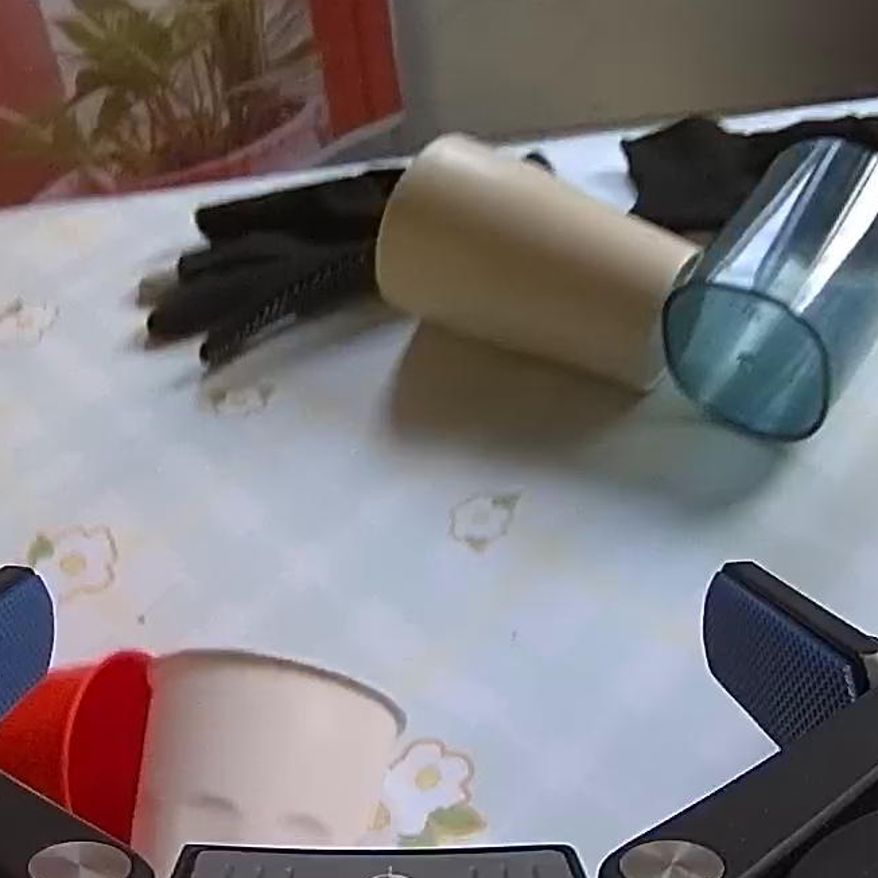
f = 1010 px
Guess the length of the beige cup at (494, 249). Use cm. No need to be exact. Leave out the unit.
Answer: 10
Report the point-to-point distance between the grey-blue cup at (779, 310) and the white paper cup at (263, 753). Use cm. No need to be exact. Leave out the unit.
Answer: 19
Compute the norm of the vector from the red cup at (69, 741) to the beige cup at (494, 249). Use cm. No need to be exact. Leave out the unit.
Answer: 21
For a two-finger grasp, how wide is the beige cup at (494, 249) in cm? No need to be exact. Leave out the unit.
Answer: 6
